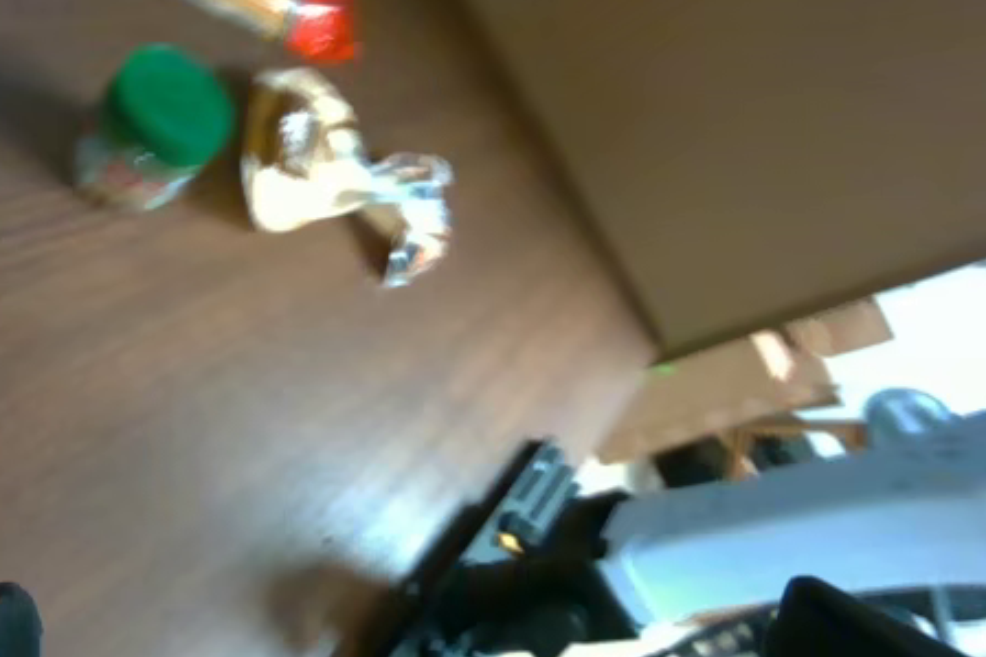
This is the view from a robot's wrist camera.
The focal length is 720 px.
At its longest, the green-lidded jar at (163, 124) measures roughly 0.10m.
